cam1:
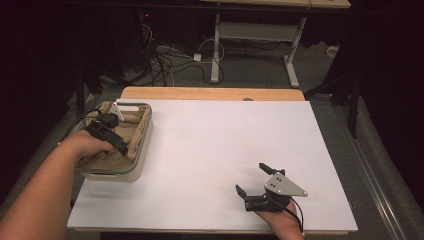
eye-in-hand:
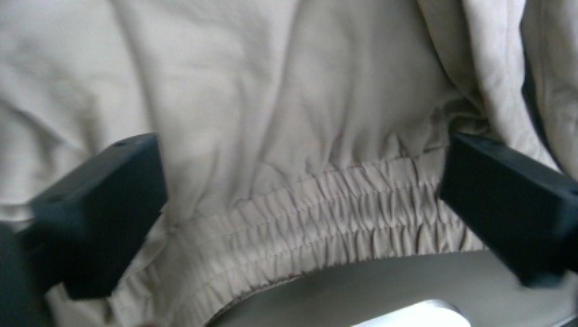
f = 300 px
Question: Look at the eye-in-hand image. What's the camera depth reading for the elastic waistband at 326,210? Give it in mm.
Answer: 177

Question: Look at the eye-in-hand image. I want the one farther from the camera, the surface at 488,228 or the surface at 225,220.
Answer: surface at 225,220

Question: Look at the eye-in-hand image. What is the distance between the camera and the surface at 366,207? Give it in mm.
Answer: 178

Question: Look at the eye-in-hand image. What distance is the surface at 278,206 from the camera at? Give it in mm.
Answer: 176

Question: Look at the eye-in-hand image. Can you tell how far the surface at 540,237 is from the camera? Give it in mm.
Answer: 66

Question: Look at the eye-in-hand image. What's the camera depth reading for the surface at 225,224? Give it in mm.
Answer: 174

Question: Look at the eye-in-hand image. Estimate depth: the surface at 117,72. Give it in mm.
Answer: 141

